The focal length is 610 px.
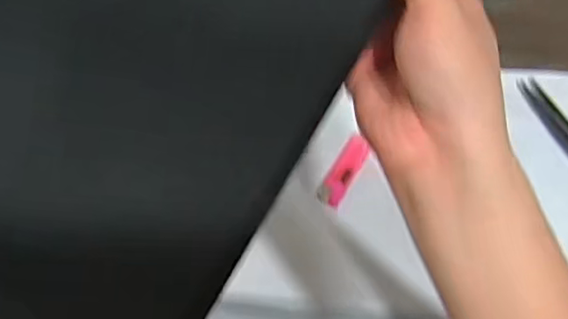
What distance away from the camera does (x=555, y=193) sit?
21.48 inches

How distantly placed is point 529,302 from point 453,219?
51 millimetres

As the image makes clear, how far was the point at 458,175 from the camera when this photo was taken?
0.262 meters

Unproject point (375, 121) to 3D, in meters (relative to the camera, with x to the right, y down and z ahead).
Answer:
(0.043, -0.018, 0.276)

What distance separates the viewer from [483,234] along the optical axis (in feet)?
0.876

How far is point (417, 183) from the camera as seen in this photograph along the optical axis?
0.891 feet

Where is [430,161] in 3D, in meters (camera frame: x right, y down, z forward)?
(0.066, 0.000, 0.265)

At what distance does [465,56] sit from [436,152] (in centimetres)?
4.3

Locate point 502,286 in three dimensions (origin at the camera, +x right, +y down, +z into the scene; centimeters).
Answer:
(9.9, 5.6, 27.2)

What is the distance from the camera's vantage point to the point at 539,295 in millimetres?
275

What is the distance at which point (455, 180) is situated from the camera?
0.263 meters

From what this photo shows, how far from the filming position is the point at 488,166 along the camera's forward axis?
25.8 cm

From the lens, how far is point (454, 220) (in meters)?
0.270

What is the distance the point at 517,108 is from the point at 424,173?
14.52 inches

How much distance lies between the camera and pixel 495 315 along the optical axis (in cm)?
27.9

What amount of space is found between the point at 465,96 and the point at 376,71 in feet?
0.185
